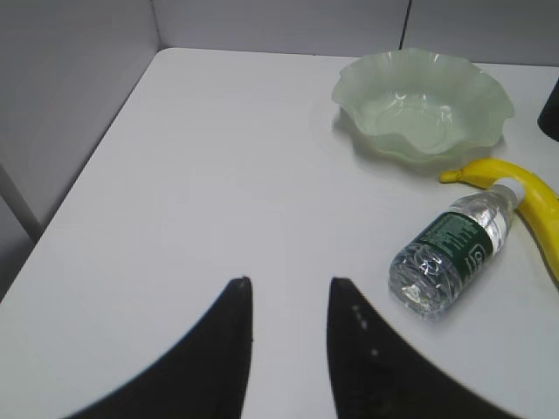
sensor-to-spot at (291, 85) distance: 0.653 m
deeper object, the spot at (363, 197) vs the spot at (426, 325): the spot at (363, 197)
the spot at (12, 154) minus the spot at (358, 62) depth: -0.183 m
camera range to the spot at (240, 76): 0.672 m
